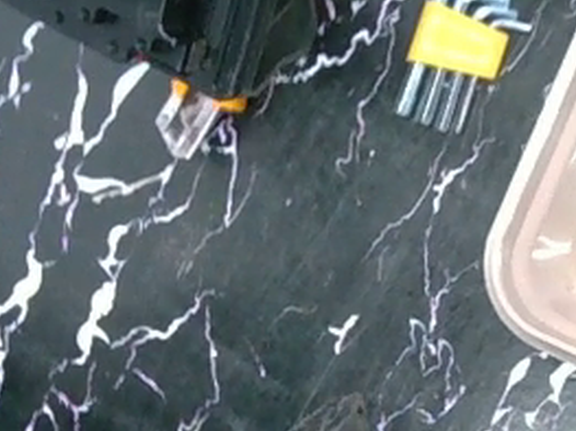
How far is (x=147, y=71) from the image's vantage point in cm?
40.4

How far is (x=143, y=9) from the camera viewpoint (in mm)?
288

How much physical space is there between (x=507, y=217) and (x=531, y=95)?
123 millimetres

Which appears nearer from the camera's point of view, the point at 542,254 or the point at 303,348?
the point at 542,254

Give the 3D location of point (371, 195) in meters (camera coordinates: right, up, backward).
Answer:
(0.032, 0.007, -0.363)

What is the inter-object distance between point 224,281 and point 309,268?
3.5 centimetres

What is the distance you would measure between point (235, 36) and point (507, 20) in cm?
10.8

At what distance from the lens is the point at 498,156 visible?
13.56 inches

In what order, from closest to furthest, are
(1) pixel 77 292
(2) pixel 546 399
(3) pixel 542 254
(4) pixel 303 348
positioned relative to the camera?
1. (3) pixel 542 254
2. (2) pixel 546 399
3. (4) pixel 303 348
4. (1) pixel 77 292

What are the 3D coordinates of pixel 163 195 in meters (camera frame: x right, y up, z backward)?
(-0.046, 0.007, -0.398)

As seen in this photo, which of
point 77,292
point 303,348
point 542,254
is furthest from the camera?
point 77,292

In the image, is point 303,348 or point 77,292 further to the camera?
point 77,292

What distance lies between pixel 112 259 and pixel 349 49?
126mm

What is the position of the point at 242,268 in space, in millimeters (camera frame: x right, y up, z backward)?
(-16, -21, -382)

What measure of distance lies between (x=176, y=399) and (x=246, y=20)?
0.17 m

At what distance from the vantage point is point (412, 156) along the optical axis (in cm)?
35.7

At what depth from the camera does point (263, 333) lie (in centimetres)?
37.7

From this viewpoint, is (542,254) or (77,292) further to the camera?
(77,292)

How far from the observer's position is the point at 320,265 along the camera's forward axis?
369 millimetres

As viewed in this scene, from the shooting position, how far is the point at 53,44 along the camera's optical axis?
1.381 ft

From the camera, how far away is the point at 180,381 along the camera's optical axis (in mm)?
390

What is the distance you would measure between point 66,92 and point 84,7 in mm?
120

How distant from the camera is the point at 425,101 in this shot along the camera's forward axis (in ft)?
1.15
